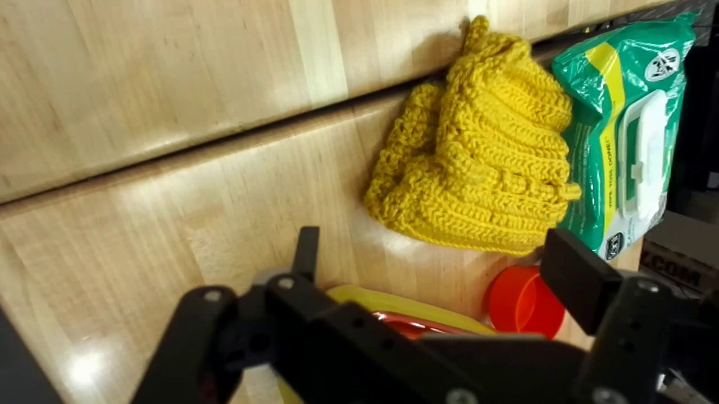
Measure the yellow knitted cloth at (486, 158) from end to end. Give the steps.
Physical size ≈ 15.5 cm
Edge pixels: (438, 243), (540, 66)
Apparent size = √((540 - 438)² + (243 - 66)²) = 204 px
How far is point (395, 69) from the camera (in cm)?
28.5
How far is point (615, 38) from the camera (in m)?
0.330
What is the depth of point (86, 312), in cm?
23.8
